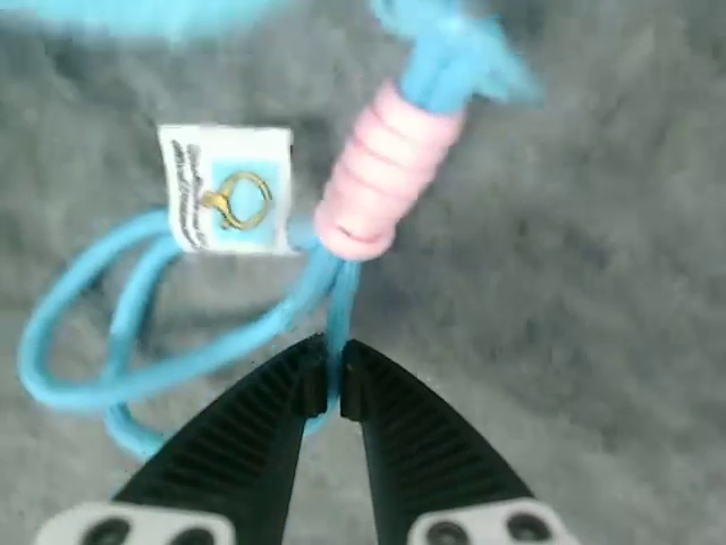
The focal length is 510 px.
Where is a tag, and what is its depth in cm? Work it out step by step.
Location: (228, 173)
Endpoints: (225, 126), (225, 252)
Apparent size = 252 - 126 = 126 px
True size ≈ 2.9 cm
Distance = focal length · true size / apparent size = 510 · 2.9 / 126 = 11.7 cm
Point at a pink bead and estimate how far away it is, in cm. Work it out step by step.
Location: (397, 147)
Endpoints: (334, 254), (418, 109)
Apparent size = √((418 - 334)² + (254 - 109)²) = 168 px
True size ≈ 3.3 cm
Distance = focal length · true size / apparent size = 510 · 3.3 / 168 = 10.0 cm
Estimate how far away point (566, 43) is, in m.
0.11
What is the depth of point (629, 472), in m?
0.14
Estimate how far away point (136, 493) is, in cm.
8.1
